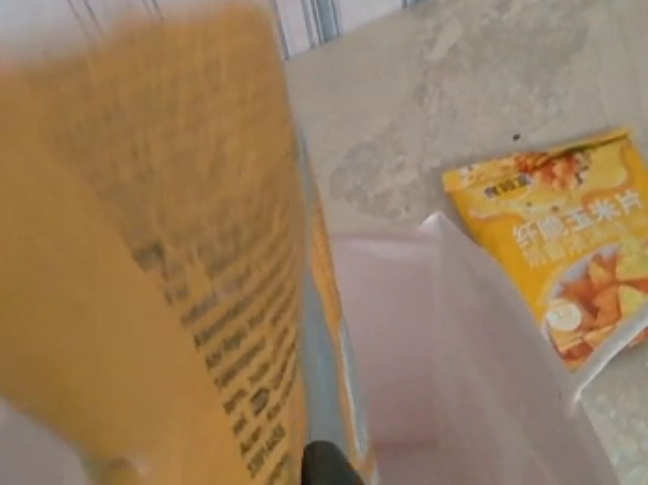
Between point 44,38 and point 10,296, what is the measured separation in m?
0.517

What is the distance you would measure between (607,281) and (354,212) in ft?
0.564

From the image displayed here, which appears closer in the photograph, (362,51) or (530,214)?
(530,214)

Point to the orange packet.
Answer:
(120, 306)

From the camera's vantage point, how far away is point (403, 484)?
0.420 metres

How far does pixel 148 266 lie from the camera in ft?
0.198

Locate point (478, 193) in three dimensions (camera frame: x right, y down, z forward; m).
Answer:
(0.102, -0.033, 0.502)

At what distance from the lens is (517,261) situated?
0.476 m

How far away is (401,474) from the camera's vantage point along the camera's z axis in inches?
16.59

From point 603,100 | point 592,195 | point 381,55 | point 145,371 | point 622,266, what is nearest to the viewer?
point 145,371

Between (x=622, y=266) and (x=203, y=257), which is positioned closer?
(x=203, y=257)

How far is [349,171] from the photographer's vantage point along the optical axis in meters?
0.555

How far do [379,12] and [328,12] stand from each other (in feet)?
0.165

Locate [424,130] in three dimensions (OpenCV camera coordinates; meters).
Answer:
(0.075, -0.086, 0.566)

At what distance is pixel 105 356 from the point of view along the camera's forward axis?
0.056m

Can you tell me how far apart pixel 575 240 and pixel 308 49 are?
0.279 m

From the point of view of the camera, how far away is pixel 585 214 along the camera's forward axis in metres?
0.493

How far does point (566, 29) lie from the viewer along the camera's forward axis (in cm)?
59.9
